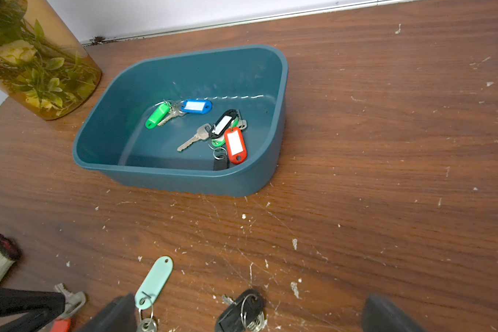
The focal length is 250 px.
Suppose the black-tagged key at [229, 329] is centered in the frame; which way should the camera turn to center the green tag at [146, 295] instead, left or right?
left
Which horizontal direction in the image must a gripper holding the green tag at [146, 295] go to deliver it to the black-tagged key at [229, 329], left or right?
right
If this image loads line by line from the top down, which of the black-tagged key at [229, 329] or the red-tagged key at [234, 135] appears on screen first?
the red-tagged key
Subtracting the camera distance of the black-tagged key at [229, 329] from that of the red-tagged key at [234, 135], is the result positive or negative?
positive
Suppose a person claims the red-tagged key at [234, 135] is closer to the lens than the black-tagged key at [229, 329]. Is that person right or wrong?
wrong
